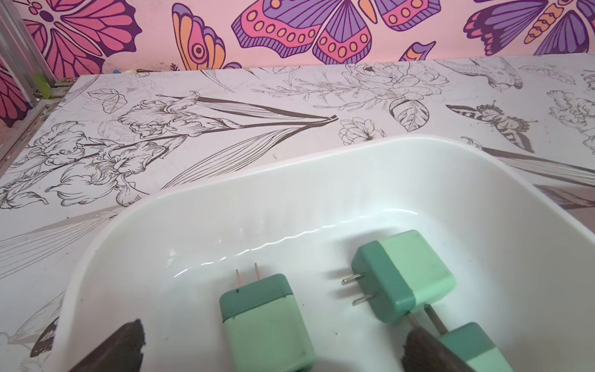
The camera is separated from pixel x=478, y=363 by 14 cm.
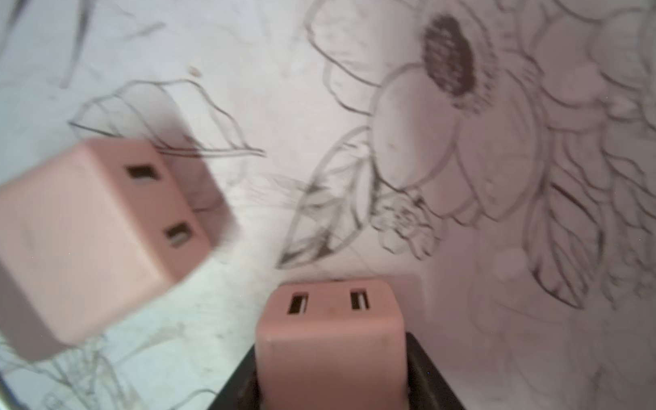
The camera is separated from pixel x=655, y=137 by 8 cm.
